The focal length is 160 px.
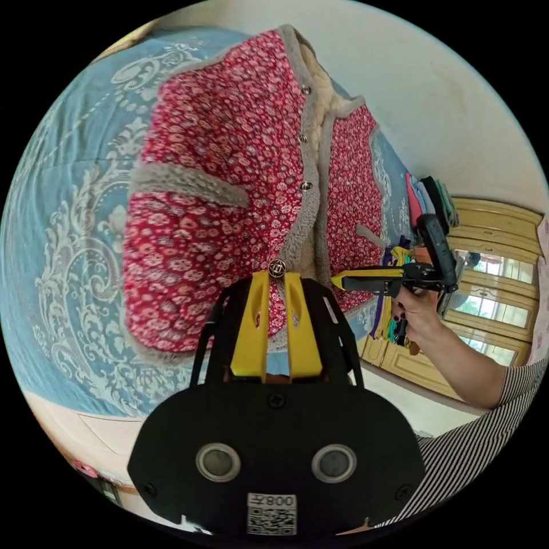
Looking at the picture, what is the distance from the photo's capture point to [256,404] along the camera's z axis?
0.150ft

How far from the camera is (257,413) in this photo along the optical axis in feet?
0.141

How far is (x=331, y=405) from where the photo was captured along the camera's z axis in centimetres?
4.5

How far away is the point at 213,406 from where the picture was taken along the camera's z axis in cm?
4.4

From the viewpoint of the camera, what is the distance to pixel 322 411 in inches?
1.70

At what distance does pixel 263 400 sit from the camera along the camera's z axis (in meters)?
0.047
